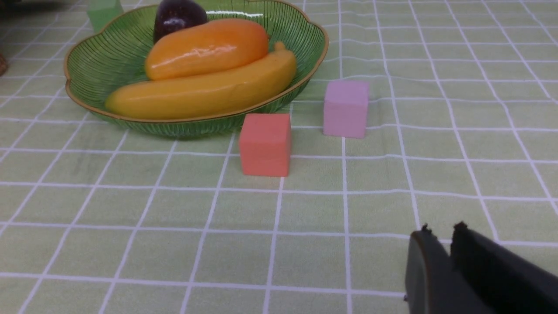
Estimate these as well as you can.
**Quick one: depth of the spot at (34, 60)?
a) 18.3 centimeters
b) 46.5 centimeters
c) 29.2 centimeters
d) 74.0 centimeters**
b

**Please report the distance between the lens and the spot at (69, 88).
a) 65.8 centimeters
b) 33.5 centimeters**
b

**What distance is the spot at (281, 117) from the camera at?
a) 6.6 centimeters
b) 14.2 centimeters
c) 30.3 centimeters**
c

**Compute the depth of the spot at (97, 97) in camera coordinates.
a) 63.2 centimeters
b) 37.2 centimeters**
b

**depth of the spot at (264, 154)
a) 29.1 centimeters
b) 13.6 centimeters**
a

